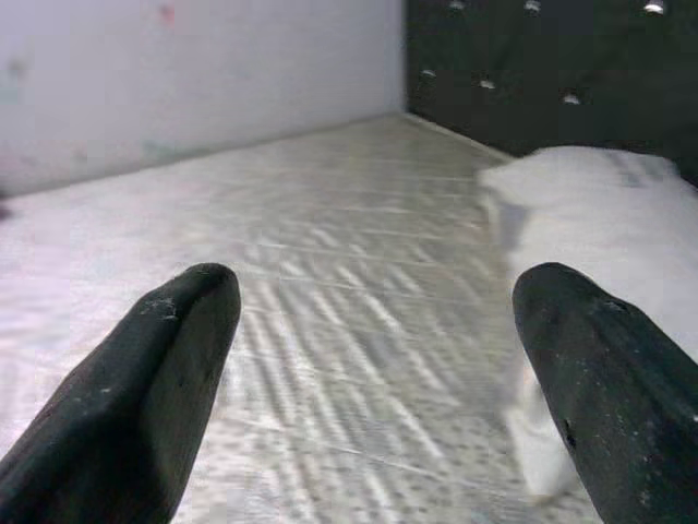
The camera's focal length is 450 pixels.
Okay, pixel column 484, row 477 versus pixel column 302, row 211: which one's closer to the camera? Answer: Should be pixel column 484, row 477.
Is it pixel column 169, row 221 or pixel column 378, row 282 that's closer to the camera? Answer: Pixel column 378, row 282, I think.
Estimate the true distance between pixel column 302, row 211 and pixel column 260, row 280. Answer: approx 253 mm
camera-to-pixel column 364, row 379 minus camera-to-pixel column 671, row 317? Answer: 145 mm farther.
